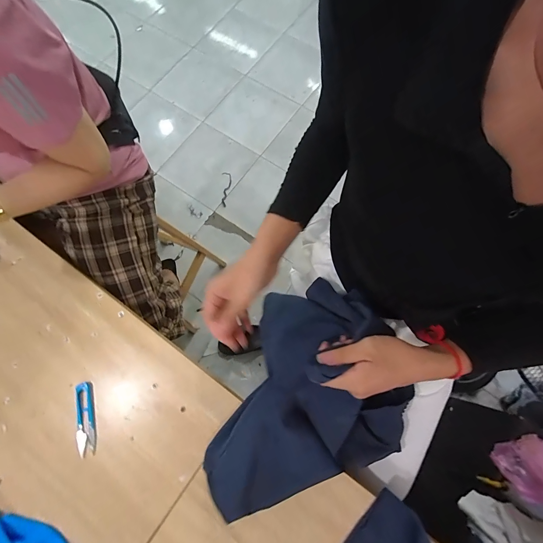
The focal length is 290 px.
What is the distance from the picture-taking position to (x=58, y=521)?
0.479 metres

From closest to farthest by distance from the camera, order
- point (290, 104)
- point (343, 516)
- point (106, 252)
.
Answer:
point (343, 516) → point (106, 252) → point (290, 104)

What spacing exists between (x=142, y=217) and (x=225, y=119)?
131.0 cm

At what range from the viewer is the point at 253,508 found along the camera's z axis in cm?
45.1

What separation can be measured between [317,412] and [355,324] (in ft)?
0.537

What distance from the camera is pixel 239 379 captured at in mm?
1181

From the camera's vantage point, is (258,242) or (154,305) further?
(154,305)

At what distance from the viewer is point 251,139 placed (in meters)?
1.675

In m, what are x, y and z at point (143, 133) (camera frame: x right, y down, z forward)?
(-0.809, -0.870, 1.846)

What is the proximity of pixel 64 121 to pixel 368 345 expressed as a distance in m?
0.512

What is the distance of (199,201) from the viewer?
61.19 inches

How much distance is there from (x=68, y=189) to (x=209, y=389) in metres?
0.413

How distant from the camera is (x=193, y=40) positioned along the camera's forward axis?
1.996 meters

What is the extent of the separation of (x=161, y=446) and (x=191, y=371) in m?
0.129

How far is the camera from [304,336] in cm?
48.6

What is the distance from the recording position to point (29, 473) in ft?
1.636

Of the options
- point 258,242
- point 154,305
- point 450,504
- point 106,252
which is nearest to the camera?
point 258,242

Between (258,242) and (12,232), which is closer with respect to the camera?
(258,242)

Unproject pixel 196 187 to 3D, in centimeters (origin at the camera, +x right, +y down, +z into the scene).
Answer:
(-40.4, -45.4, 157.3)

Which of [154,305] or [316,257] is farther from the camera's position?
[154,305]

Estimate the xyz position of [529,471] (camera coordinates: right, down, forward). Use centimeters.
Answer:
(64.2, 49.8, 72.6)

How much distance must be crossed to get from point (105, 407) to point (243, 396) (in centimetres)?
65.2

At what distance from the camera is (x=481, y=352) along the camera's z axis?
0.388m
